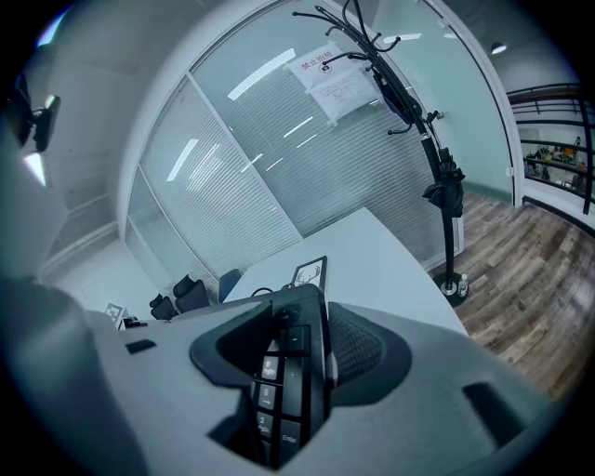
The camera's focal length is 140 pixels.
The depth of pixel x=421, y=177 is 63.6 cm.
Measured point to point, pixel x=366, y=202 and pixel x=262, y=257 are 84.9 cm apart.
The distance from the camera to pixel x=288, y=171 is 79.5 cm.
